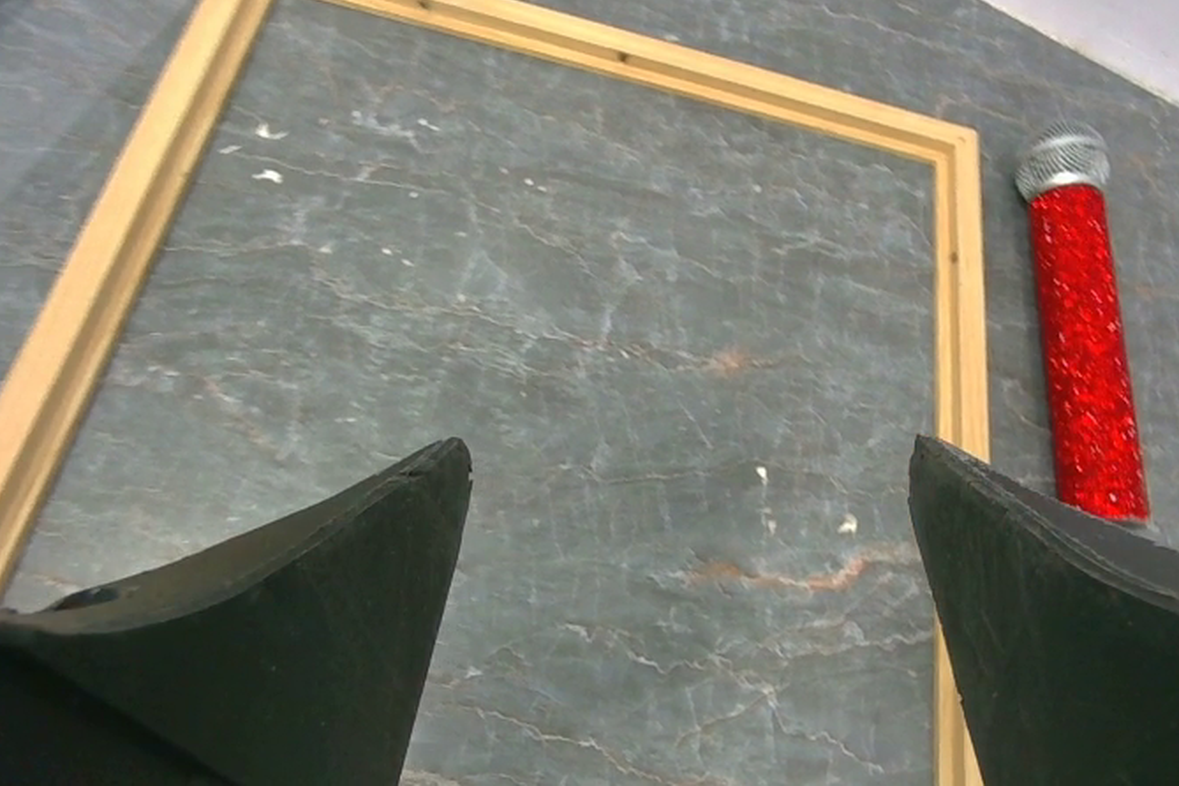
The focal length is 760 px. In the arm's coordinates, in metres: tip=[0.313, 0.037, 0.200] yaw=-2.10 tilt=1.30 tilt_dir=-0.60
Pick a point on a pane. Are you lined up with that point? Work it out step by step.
Pane: at (517, 256)
Where the gripper would land if lowered straight down: (580, 580)
Error right in the image ≈ -0.040 m
Error up in the image ≈ 0.149 m
Image right, in the arm's axes = (cos(yaw), sin(yaw)) = (cos(-2.10), sin(-2.10)) = (-0.505, -0.863)
Image up, in the arm's axes = (-sin(yaw), cos(yaw)) = (0.863, -0.505)
Move = error right × image right + error up × image up = -0.040 × (-0.505, -0.863) + 0.149 × (0.863, -0.505) = (0.149, -0.041) m
Goal = tip + move = (0.313, 0.037) + (0.149, -0.041) = (0.462, -0.004) m
Distance to move = √(0.149² + (-0.041)²) = 0.155 m
Lined up (within 0.02 m)? 0.155 ≥ 0.02, so no
